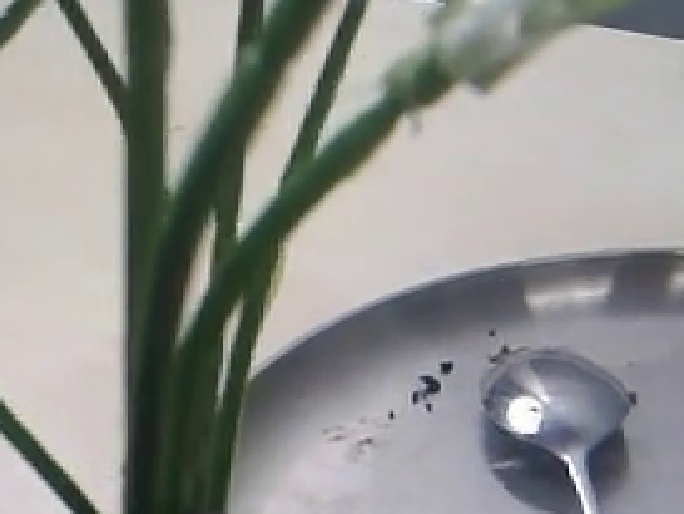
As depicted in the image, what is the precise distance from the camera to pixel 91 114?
24.56 inches

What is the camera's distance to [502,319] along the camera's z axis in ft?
1.347

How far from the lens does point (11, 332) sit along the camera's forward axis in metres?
0.450

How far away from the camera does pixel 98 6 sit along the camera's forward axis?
0.770 m

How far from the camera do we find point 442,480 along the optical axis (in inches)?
13.82

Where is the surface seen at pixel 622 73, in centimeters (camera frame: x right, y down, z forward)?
(12.3, -8.2, 58.3)

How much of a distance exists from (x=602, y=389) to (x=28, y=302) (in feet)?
0.717

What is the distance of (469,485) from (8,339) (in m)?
0.189

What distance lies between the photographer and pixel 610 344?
0.398 meters

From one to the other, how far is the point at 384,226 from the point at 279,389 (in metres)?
0.126

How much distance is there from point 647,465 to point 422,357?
0.257ft

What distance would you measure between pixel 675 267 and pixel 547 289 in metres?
0.040

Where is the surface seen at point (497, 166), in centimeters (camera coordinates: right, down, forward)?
(6.2, -3.7, 52.0)

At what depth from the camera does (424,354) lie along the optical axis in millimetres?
399

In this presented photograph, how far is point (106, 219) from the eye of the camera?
0.520 m

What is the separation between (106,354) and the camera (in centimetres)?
43.0

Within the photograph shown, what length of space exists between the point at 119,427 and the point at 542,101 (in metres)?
0.265

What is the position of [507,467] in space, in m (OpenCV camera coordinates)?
(0.045, 0.059, 0.353)
